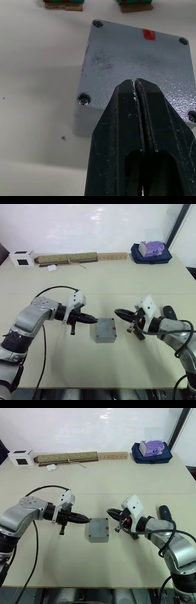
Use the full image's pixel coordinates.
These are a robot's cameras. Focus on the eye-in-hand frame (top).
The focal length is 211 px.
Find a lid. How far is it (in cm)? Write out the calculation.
Location: (136, 67)
Opposite edges: (83, 62), (195, 83)
Apparent span = sqrt((195 - 83)**2 + (83 - 62)**2) = 114 px
Actual span ~ 7.7 cm
Depth = focal length * actual span / apparent span = 211 * 7.7 / 114 = 14.3 cm
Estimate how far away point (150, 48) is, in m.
0.15
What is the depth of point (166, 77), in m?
0.14
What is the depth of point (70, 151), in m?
0.13
